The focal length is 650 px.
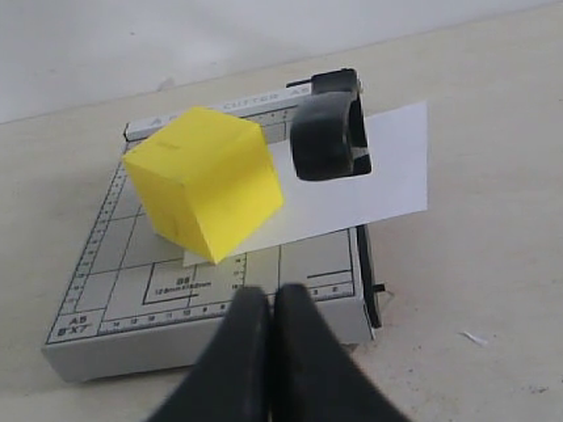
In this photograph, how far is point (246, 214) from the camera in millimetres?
380

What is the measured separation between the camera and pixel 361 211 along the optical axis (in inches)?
14.82

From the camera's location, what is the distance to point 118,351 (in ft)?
1.191

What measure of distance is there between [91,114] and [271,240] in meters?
0.377

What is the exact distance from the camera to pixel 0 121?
70.7cm

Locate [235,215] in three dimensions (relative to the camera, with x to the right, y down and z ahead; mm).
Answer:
(-27, 3, 374)

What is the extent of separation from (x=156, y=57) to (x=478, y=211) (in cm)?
37.5

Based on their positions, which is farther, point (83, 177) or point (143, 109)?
point (143, 109)

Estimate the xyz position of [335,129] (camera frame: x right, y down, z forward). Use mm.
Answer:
(16, -25, 194)

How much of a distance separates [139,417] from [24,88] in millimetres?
442

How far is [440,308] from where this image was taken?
36.2cm

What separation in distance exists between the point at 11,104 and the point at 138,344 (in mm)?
437

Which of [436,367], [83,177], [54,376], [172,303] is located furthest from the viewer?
[83,177]

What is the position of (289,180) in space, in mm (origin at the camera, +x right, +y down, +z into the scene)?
(5, -20, 421)

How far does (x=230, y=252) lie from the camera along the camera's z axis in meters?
0.381

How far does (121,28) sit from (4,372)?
1.147 feet

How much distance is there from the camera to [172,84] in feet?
2.179

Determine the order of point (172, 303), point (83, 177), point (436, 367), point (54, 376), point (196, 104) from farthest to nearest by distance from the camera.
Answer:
1. point (196, 104)
2. point (83, 177)
3. point (54, 376)
4. point (172, 303)
5. point (436, 367)

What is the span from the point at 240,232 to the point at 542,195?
0.190 meters

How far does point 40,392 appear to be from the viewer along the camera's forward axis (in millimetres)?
393

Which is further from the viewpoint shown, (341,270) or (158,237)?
(158,237)

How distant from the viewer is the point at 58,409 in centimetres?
38.0
